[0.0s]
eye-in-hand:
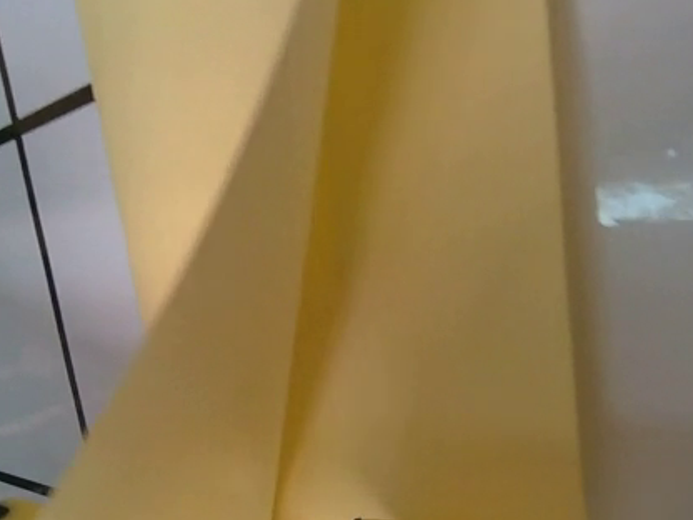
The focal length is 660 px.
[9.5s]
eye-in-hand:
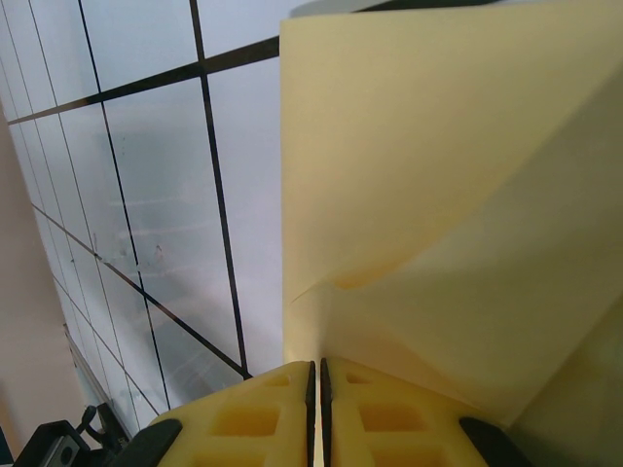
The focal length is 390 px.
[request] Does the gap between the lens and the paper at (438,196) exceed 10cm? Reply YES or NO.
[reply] NO
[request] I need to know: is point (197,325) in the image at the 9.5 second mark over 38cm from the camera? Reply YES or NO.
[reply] NO
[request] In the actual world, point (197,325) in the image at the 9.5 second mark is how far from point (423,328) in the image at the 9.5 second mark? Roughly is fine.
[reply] 11cm
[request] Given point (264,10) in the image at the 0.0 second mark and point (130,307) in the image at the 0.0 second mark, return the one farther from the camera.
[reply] Point (130,307) in the image at the 0.0 second mark
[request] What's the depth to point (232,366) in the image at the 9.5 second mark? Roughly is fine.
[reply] 14cm
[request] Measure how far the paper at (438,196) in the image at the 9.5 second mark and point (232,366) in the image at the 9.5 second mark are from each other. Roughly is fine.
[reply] 11cm
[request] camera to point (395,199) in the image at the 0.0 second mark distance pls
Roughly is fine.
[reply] 10cm
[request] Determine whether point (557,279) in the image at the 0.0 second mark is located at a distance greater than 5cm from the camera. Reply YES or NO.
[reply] YES
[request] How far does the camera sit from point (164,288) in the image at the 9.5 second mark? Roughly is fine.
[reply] 18cm
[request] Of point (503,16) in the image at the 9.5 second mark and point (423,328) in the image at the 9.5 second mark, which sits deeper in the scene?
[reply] Point (423,328) in the image at the 9.5 second mark
